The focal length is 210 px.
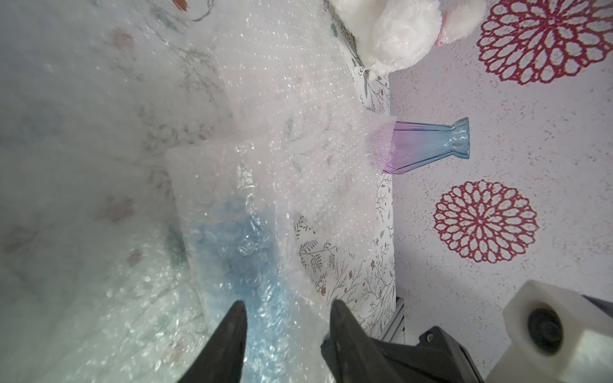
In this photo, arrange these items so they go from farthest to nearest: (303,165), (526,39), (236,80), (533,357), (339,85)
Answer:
(526,39) → (339,85) → (303,165) → (236,80) → (533,357)

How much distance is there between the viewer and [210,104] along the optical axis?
0.162m

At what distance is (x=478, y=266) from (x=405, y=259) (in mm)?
148

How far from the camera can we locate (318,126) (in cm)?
27.0

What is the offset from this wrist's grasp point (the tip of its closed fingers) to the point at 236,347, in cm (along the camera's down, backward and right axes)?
(0.2, 1.9, -2.0)

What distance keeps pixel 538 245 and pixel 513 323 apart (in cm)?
48.8

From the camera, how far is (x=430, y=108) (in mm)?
535

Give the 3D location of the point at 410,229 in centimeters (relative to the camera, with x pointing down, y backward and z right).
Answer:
(10.0, -56.6, 31.4)

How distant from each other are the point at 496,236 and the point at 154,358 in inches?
24.44

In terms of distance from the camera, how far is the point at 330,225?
28.5 cm

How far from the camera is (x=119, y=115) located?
4.77 inches

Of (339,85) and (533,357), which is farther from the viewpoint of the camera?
(339,85)

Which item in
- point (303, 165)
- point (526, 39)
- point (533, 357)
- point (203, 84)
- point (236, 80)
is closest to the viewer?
point (533, 357)

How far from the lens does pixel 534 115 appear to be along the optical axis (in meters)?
0.420

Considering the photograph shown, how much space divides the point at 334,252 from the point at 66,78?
284 millimetres

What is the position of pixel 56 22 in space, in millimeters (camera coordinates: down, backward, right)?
(-76, -103, -114)

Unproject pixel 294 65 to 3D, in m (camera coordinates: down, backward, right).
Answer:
(-0.129, -0.237, 0.003)

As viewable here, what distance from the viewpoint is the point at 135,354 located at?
0.405ft

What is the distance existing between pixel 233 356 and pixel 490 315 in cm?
63.8

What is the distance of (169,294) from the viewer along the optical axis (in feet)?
0.451

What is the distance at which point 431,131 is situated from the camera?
0.340m

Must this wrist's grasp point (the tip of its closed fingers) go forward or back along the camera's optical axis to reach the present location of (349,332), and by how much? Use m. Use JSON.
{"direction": "back", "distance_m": 0.023}

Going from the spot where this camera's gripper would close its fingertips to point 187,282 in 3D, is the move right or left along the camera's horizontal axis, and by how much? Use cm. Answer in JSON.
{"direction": "left", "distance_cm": 7.1}

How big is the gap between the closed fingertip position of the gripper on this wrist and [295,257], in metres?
0.135

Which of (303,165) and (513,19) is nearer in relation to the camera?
(303,165)

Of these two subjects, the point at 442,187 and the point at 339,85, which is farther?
the point at 442,187

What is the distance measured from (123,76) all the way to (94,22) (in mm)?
26
